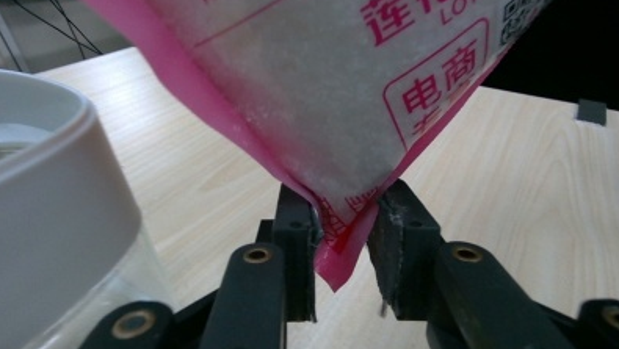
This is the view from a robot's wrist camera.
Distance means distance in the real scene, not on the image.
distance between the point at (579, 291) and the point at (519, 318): 0.141 metres.
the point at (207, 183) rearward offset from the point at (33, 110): 0.125 metres.
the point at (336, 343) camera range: 0.136 metres.
